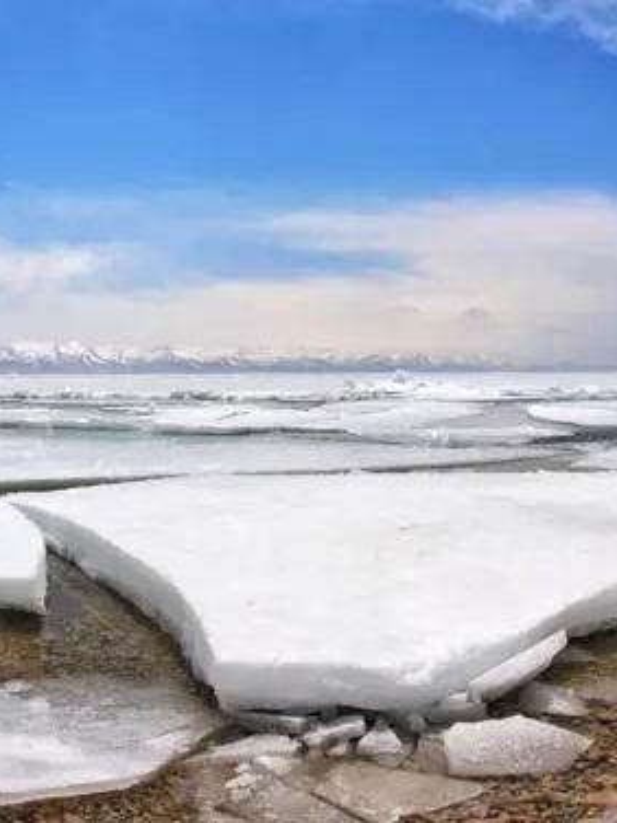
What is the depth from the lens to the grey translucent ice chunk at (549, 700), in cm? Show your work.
Opposite edges: (519, 695), (588, 709)
Real span parallel to the image plane ≈ 32.4 cm
Span in the image = √((588 − 519)² + (709 − 695)²) = 70 px
Focal length ≈ 980 px
Depth = focal length × real span ÷ span in the image = 980 × 32.4 ÷ 70 = 453.6 cm
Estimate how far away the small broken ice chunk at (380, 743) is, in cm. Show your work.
Opposite edges: (366, 732), (395, 764)
Real span parallel to the image plane ≈ 17.4 cm
Span in the image = √((395 − 366)² + (764 − 732)²) = 43 px
Depth = focal length × real span ÷ span in the image = 980 × 17.4 ÷ 43 = 396.6 cm
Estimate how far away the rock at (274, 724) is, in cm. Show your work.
Opposite edges: (226, 716), (312, 723)
Real span parallel to the image plane ≈ 36.3 cm
Span in the image = √((312 − 226)² + (723 − 716)²) = 86 px
Depth = focal length × real span ÷ span in the image = 980 × 36.3 ÷ 86 = 413.7 cm
